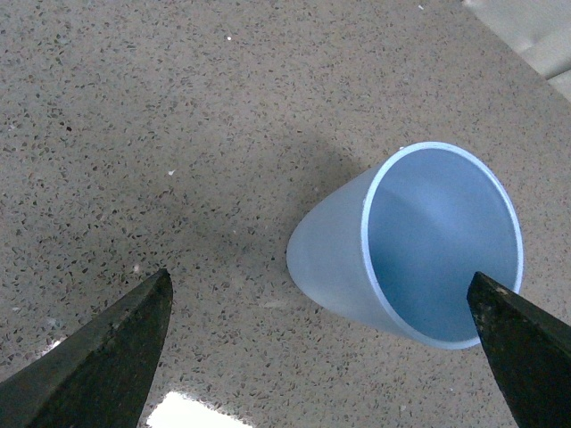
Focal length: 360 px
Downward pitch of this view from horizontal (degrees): 65°
